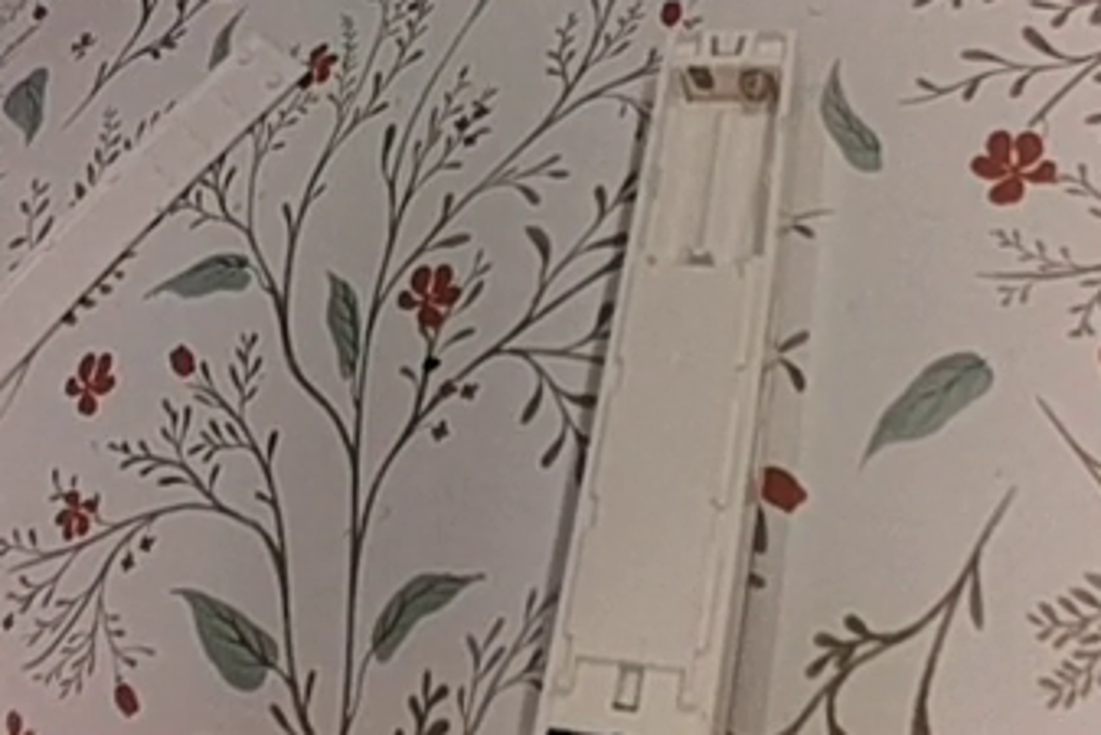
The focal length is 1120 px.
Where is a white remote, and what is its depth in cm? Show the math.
Location: (677, 409)
Opposite edges: (601, 379), (759, 406)
Size in pixels = sqrt((759 - 601)^2 + (406 - 379)^2) = 160 px
Actual size: about 2.9 cm
Depth = focal length * actual size / size in pixels = 1120 * 2.9 / 160 = 20.3 cm
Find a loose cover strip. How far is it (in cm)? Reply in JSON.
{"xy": [106, 230], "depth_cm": 28.6}
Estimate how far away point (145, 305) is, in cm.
27.0
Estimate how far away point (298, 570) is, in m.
0.222
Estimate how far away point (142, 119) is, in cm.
30.7
